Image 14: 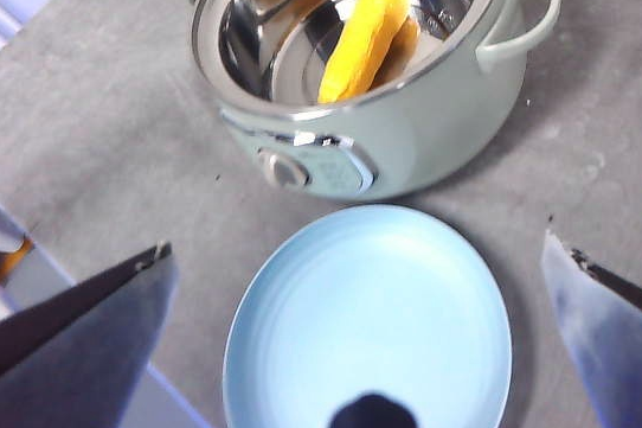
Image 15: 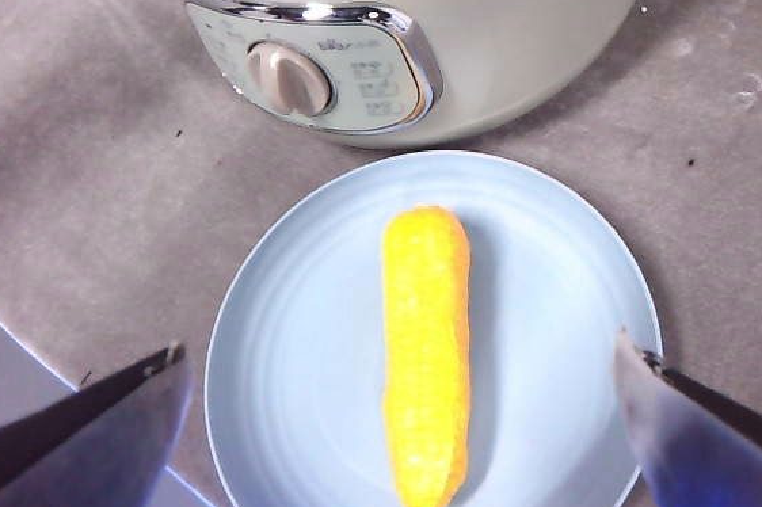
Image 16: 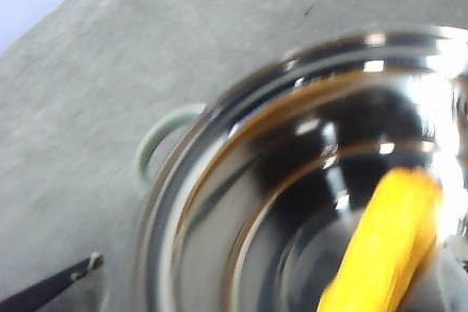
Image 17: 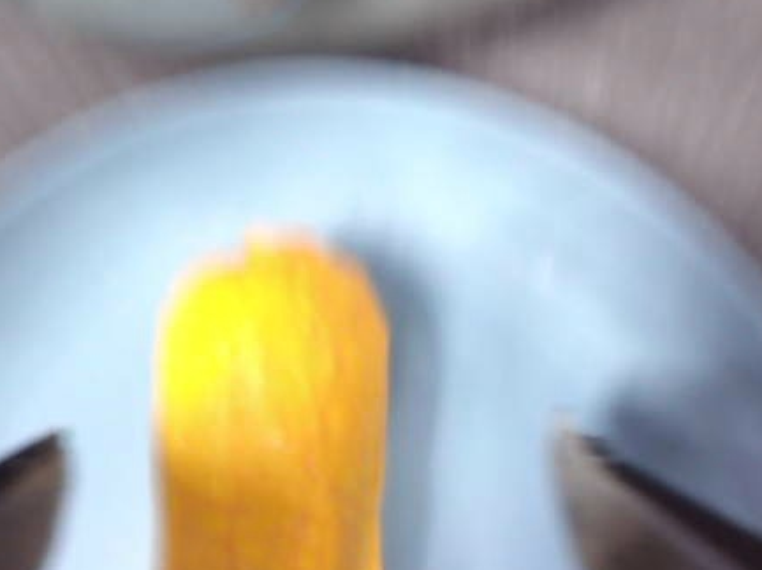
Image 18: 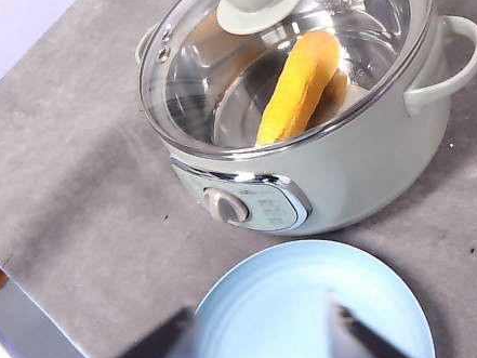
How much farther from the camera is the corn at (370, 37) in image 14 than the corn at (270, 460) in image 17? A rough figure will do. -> 30 cm
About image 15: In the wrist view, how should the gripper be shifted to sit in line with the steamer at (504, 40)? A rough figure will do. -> 4 cm to the right, then 6 cm up
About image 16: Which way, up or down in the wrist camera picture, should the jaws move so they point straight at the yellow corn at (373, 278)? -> down
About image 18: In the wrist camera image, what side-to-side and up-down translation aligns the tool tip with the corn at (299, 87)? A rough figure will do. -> 3 cm to the right, then 3 cm up
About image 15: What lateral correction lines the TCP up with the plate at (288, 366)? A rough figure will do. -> 6 cm to the left
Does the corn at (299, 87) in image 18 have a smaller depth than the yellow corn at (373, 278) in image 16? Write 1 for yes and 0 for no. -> 0
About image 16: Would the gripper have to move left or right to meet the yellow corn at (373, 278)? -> right
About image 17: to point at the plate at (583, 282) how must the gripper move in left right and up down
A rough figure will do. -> 5 cm to the right, then 2 cm up
